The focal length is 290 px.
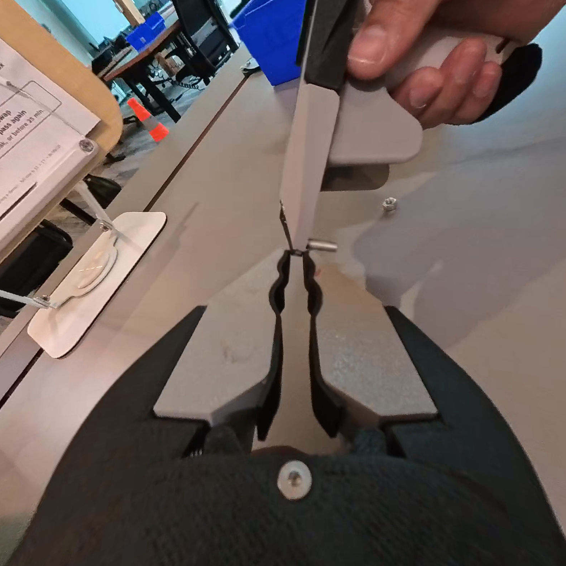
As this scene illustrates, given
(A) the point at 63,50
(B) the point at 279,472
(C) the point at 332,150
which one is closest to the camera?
(B) the point at 279,472

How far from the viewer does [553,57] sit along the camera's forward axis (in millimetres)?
224

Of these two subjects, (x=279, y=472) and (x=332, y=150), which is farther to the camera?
(x=332, y=150)

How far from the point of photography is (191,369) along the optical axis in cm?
7.6

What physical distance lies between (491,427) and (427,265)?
0.143m

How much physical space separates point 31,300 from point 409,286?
1.528 ft

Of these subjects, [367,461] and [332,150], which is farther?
[332,150]

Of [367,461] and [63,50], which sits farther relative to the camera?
[63,50]

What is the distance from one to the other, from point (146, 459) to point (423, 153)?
0.906 feet

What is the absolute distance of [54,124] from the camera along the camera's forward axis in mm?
300

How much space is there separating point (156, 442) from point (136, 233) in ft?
1.414

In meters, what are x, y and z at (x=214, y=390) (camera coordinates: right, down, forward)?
(-0.016, 0.025, 0.070)

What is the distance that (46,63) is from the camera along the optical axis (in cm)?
29.8

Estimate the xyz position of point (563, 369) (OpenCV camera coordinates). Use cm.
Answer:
(12.9, 3.9, 12.7)

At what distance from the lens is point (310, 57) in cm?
10.5

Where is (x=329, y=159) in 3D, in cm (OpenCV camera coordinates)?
(2.0, -5.3, 12.2)

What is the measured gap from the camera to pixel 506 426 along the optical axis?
0.060 meters

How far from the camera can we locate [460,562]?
0.041 metres

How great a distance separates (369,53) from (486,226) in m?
0.132

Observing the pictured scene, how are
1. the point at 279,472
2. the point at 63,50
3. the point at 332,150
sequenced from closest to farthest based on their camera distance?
the point at 279,472
the point at 332,150
the point at 63,50

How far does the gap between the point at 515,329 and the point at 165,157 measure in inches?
24.32

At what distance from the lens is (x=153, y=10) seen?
4.906 metres

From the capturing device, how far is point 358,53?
0.110 meters
